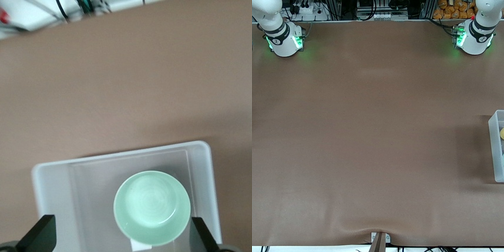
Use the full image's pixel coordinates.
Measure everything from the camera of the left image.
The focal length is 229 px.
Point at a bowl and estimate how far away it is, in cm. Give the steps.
Pixel: (151, 207)
Edges: (115, 220), (188, 196)
Span in the image = sqrt((188 - 115)^2 + (220 - 196)^2) = 77 px
Real span ≈ 12.4 cm
Distance = focal length * real span / span in the image = 229 * 12.4 / 77 = 36.9 cm
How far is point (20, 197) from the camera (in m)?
0.42
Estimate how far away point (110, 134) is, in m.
0.40
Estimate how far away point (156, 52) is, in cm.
39.5
